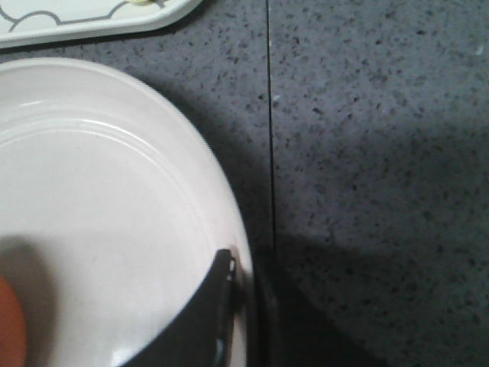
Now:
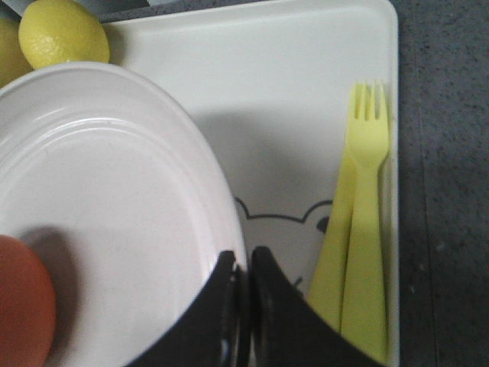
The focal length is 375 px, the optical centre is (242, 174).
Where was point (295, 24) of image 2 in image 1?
out of view
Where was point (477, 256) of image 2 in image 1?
out of view
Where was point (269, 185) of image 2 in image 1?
out of view
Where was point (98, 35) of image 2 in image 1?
out of view
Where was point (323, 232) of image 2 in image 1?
out of view
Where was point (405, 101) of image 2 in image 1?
out of view
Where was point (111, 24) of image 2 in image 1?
out of view
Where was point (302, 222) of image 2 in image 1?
out of view
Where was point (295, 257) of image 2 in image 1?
out of view
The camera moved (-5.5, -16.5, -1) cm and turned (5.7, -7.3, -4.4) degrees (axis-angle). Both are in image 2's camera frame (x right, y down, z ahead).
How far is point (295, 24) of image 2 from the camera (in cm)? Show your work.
Match in image 1: out of view, so can't triangulate
Estimated depth ≈ 28.9 cm
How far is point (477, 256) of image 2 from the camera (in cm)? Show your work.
Match in image 1: out of view, so can't triangulate
Estimated depth ≈ 19.8 cm
